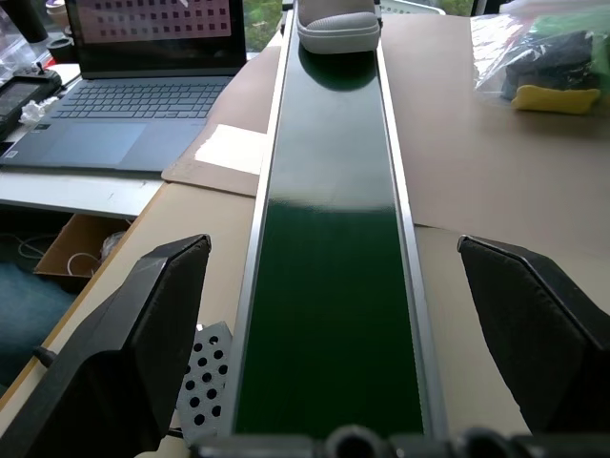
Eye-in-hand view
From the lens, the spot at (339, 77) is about 12.7 inches away.
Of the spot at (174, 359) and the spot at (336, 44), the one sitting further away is the spot at (336, 44).
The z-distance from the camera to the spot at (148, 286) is 2.8 inches.
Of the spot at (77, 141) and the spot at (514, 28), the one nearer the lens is the spot at (514, 28).
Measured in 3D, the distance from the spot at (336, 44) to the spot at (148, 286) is 13.0 inches.
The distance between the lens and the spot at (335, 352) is 6.6 inches.
